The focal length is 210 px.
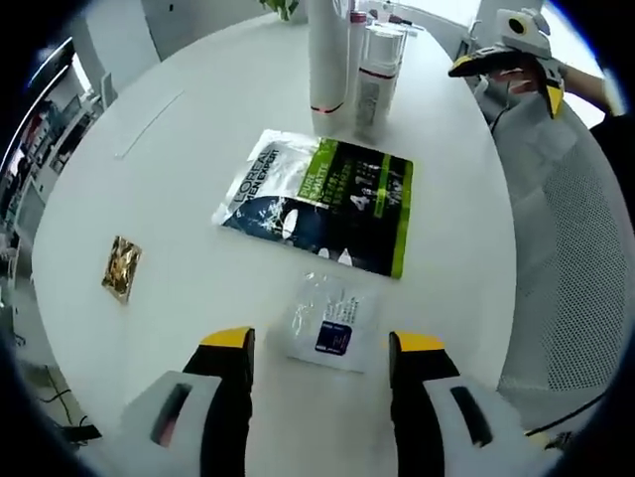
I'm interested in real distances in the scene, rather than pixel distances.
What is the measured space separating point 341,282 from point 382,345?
0.185 feet

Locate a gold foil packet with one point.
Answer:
(122, 266)

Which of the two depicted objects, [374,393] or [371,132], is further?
[371,132]

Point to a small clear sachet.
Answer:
[330, 323]

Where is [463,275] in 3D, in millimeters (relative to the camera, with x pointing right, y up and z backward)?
(125, -33, -151)

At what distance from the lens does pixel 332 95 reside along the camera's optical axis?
159 millimetres

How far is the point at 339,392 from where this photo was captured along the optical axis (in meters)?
0.12

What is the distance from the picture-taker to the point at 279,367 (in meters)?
0.13

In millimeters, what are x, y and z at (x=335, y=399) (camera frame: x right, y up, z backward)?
(10, -116, -118)

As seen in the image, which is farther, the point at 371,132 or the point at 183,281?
the point at 371,132

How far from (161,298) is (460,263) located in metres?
0.27

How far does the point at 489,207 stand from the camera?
0.18 metres

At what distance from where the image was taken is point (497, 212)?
0.577ft

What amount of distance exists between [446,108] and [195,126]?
14.94 inches

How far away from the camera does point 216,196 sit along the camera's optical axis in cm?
17.6

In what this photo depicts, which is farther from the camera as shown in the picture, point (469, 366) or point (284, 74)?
point (284, 74)

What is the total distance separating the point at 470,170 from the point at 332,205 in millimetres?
181

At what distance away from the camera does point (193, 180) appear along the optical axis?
0.18 m

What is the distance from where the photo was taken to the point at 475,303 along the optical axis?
0.465 ft
